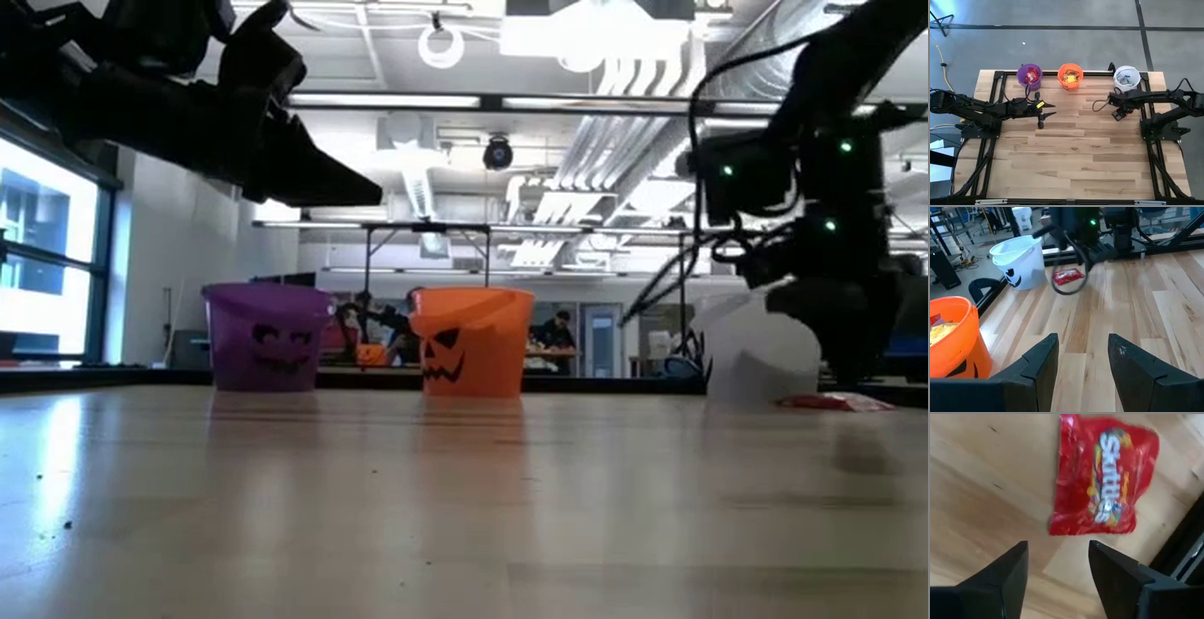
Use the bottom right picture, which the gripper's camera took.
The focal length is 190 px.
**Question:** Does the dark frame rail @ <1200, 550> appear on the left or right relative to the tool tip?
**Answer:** Going by the photo, right.

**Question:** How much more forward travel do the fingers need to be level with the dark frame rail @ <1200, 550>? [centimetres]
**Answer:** About 3.9 centimetres.

